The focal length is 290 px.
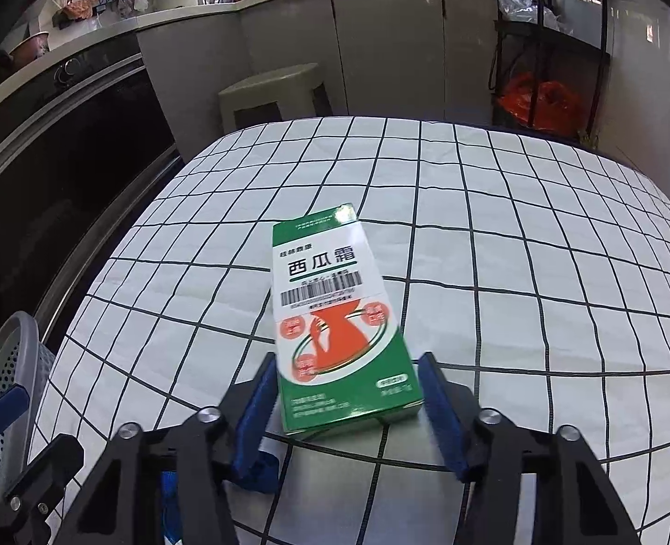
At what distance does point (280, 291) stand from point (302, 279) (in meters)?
0.01

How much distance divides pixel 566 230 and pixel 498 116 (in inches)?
31.92

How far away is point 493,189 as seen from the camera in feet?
0.66

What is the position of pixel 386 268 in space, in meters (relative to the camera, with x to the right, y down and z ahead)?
(0.029, -0.002, 0.162)

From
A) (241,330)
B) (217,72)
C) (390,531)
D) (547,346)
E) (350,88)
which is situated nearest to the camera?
(390,531)

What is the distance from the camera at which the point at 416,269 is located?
0.16 m

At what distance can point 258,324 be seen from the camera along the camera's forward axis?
0.499 ft

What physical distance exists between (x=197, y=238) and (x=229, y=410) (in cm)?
17.4

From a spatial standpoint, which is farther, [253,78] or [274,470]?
[253,78]

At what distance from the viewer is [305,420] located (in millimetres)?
90

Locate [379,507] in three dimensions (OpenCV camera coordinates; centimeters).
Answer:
(1.6, 9.1, 8.3)

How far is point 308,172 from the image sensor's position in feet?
0.83

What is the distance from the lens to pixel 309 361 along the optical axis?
10.5 cm

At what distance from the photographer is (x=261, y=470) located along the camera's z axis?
8.8cm

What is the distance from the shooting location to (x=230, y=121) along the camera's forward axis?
2.398 feet

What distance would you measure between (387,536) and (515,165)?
296 mm

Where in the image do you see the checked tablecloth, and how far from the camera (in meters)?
(534,255), 0.151 meters

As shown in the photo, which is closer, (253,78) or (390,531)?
(390,531)
